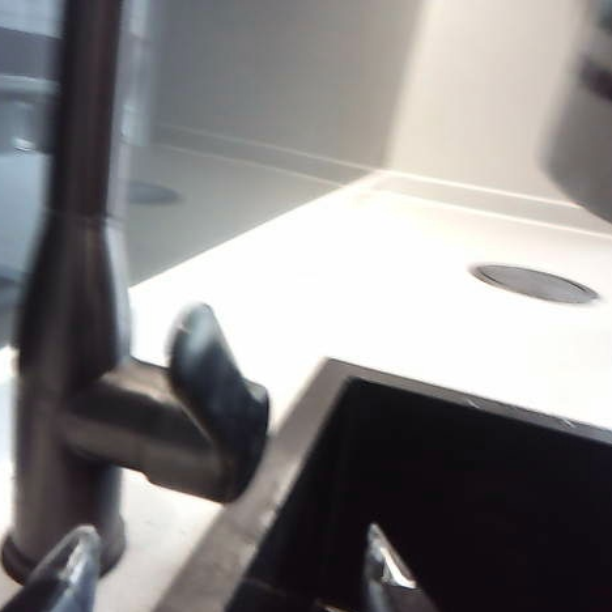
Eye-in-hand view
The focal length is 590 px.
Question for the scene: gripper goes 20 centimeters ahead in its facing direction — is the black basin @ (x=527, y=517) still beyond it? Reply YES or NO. YES.
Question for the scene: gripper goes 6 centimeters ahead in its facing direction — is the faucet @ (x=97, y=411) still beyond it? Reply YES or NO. YES.
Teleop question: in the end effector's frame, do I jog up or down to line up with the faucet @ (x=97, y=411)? Down.
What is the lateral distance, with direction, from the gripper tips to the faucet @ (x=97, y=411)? 5.6 centimeters left.
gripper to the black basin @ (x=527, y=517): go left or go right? Right.
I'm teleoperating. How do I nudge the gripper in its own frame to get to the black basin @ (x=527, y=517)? 17.8 centimeters right, then 25.1 centimeters down, then 23.8 centimeters forward.
